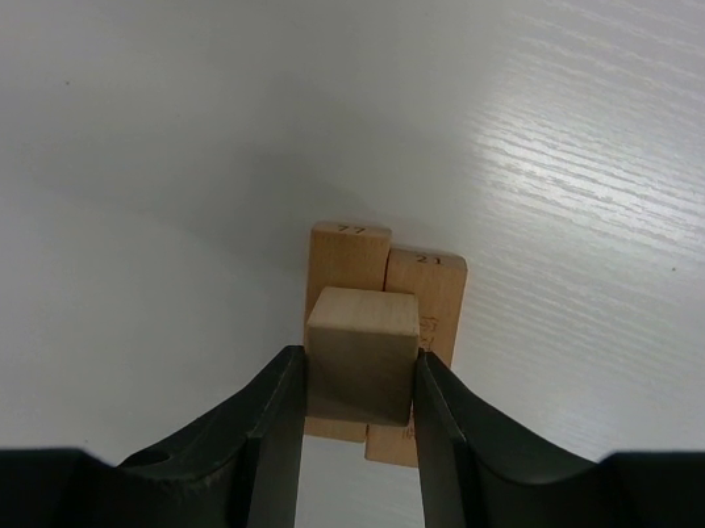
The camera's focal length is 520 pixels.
(1) Give the depth of point (664, 420) relative to the camera.
Solution: It's 17.5 centimetres away.
(2) Say which is nearer to the lens: point (564, 455) or point (251, 265).
Solution: Point (564, 455) sits closer.
(3) From this vantage point, how far off is point (38, 284)?
Solution: 19.3 centimetres.
(4) how about point (267, 435), is it farther than 4 centimetres from the camera
(Y/N)
Solution: Y
